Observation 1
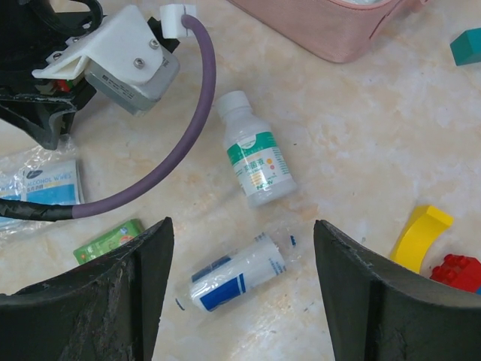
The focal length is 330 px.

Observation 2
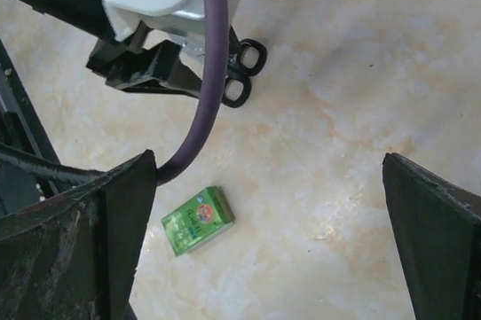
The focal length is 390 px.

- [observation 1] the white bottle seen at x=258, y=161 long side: 3.9 inches
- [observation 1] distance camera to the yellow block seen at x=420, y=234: 11.6 inches
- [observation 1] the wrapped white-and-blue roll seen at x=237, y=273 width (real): 1.3 inches
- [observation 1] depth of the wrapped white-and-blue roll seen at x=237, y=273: 10.5 inches
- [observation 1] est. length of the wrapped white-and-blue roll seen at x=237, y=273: 3.2 inches
